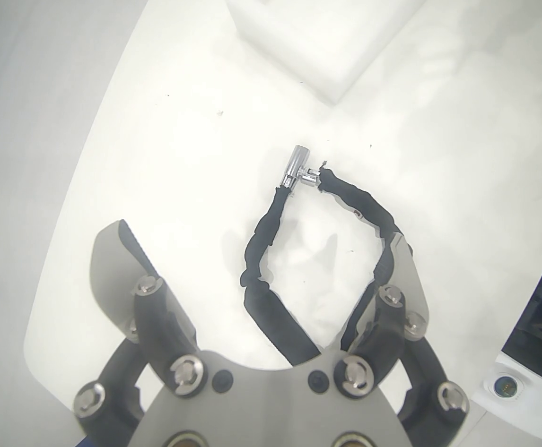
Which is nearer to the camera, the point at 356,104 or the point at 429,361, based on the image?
the point at 429,361

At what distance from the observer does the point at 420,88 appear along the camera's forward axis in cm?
24.3

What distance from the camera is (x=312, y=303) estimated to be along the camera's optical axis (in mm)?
268

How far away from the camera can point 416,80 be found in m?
0.244

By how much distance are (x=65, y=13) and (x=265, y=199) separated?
190.3 cm

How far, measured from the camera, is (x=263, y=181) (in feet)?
0.920

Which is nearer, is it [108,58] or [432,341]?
[432,341]

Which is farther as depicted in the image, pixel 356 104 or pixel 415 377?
pixel 356 104

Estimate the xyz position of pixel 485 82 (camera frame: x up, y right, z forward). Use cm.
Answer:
(15.6, 23.7, 22.9)

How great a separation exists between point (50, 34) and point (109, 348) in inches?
74.05

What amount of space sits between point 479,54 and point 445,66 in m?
0.043

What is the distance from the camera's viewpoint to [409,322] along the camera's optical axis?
0.272ft

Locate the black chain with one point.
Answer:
(359, 207)

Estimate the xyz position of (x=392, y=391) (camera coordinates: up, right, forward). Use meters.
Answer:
(-0.194, 0.140, 0.247)

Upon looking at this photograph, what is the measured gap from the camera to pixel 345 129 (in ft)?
0.855

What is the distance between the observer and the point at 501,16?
22.2 cm

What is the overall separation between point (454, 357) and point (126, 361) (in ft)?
1.048

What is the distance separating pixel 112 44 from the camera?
43.05 inches

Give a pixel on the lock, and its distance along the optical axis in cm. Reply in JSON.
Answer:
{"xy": [296, 167], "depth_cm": 26.1}
